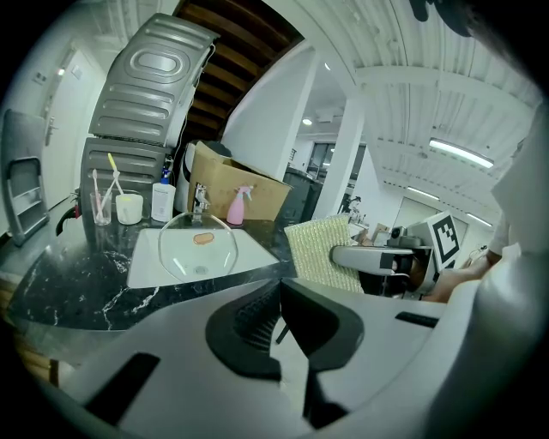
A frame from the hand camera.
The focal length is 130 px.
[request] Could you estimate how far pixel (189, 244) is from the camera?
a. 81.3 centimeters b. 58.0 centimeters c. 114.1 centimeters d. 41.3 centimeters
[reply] d
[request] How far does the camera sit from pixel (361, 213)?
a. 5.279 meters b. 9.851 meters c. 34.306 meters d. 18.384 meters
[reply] a
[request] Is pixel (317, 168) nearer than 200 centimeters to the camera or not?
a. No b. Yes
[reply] a
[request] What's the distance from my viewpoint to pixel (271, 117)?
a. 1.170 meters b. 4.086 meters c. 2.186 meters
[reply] a
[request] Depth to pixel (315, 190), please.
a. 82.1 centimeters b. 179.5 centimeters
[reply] b
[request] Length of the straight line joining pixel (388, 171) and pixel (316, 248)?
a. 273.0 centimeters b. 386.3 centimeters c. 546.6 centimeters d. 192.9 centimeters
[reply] c
